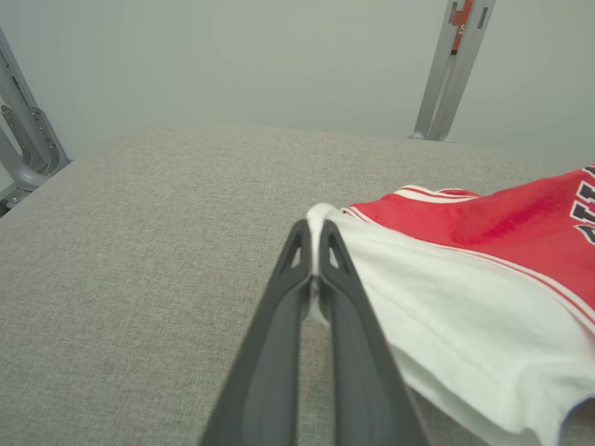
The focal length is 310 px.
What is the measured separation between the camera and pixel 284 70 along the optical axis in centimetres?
63.8

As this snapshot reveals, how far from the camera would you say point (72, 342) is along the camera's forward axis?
7.55 inches

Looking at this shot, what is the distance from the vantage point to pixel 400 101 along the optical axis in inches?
25.52

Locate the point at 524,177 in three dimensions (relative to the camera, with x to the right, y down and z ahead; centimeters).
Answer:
(25.4, -5.1, 32.5)

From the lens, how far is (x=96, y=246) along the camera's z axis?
0.249 meters

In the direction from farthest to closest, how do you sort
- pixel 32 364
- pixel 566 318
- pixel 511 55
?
pixel 511 55, pixel 32 364, pixel 566 318

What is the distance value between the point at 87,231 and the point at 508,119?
0.776 metres

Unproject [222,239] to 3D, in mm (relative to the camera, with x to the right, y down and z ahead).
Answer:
(-62, 13, 249)

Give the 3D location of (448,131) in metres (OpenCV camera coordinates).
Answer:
(0.344, -0.209, 0.670)

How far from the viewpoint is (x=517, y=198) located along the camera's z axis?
20.5cm

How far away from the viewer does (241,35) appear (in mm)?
603

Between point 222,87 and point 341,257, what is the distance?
695 mm

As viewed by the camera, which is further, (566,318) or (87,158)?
(87,158)

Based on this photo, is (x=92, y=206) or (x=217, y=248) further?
(x=92, y=206)

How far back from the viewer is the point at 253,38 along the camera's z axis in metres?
0.603

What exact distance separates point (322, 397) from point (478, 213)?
0.526ft

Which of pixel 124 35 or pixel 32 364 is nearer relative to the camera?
pixel 32 364

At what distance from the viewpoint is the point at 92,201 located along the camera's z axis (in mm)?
295

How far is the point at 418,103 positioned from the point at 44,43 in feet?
2.806

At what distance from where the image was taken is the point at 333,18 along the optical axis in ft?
1.840

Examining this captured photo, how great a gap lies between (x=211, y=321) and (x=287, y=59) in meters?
0.588

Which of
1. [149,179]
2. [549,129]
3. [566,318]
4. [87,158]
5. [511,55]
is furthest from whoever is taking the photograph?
[549,129]

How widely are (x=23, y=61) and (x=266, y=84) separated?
1.946 ft
